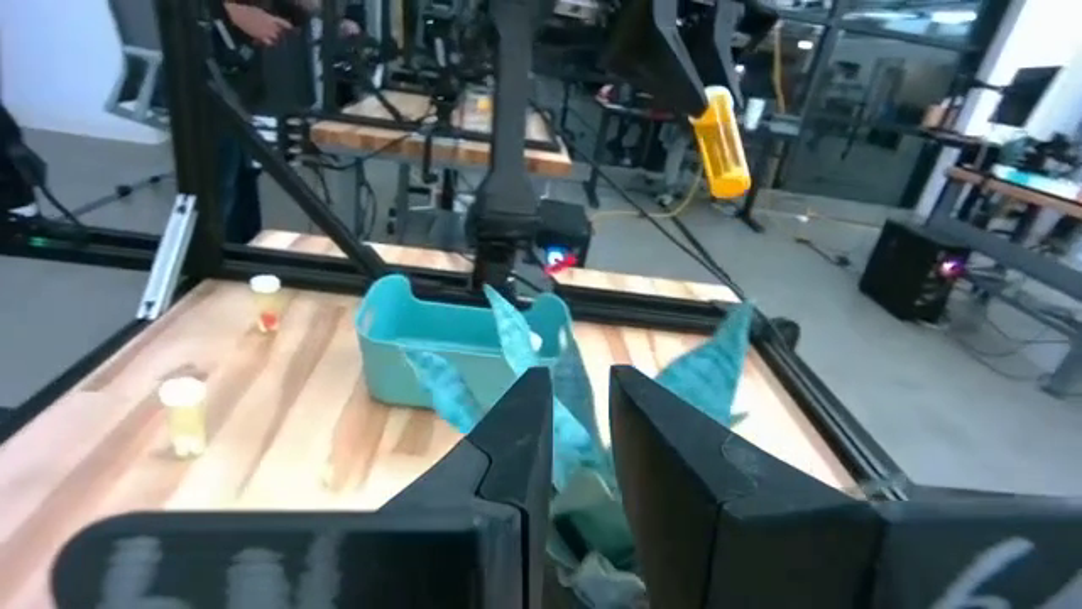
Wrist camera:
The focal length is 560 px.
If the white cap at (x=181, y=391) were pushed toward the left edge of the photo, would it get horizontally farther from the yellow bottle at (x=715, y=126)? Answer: Yes.
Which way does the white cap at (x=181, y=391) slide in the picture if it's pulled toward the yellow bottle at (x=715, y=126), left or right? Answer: Right.
